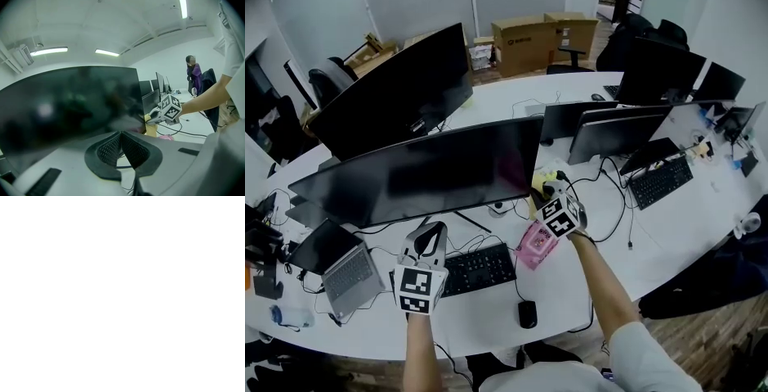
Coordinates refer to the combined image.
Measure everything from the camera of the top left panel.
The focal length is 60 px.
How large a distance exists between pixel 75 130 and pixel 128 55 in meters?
4.544

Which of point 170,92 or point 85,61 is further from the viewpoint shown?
point 85,61

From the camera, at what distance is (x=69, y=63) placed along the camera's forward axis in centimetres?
193.3

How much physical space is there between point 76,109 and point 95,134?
3.68 inches

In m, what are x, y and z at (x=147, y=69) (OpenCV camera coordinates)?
(1.333, -1.533, 3.172)

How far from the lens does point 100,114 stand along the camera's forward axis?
18.3 cm

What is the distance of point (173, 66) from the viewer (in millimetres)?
2330

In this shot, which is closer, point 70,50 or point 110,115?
point 110,115

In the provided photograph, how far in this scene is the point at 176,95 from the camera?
122.2 centimetres

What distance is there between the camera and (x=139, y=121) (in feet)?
1.015

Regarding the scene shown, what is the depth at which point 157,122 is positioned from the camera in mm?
285

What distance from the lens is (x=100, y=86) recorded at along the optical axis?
18.7 cm

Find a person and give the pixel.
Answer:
(194, 73)

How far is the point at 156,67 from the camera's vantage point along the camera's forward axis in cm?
283.5

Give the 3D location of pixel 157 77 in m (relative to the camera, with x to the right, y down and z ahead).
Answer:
(0.329, -0.187, 0.543)

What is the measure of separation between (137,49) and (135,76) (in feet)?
13.457

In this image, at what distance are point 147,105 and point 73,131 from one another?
0.632 m

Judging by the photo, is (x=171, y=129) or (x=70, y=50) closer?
(x=171, y=129)
